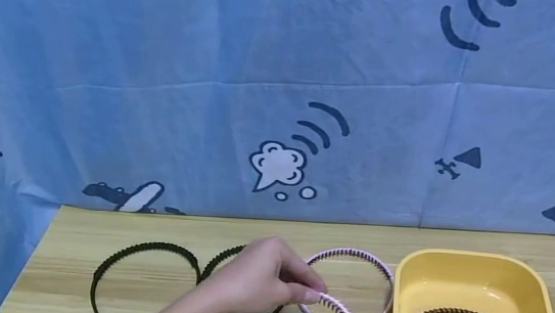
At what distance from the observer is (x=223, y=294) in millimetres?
406

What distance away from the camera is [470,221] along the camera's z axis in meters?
0.649

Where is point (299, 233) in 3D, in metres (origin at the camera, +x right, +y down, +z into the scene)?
(0.033, 0.124, 0.695)

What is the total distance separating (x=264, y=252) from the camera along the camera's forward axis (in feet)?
1.468

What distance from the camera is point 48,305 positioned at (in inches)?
23.74

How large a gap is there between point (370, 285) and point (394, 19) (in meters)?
0.338

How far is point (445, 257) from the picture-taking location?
21.76 inches

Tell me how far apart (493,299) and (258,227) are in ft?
1.105

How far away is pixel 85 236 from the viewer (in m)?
0.695

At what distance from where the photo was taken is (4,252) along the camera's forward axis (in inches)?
25.78

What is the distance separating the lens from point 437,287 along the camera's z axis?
553 millimetres

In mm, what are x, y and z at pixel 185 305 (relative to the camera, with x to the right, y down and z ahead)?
(-78, 140, 400)

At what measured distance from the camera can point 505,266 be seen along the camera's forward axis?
537 mm

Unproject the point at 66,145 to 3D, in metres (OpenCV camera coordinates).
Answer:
(-0.275, -0.012, 0.658)
